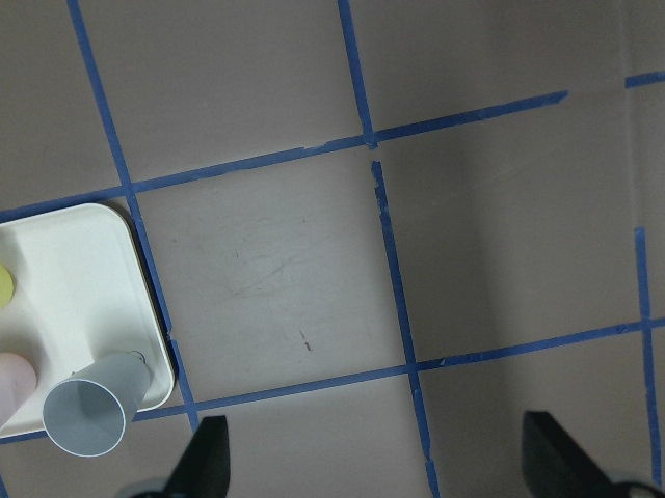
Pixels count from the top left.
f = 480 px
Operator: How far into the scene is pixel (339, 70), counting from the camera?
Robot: 44.1 cm.
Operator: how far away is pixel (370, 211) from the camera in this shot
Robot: 46.9 cm.
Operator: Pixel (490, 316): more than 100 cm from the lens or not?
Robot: No.
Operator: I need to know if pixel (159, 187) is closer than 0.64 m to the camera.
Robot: Yes.
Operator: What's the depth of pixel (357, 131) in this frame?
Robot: 45.3 cm.
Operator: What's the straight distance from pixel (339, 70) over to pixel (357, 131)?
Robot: 5.7 cm.
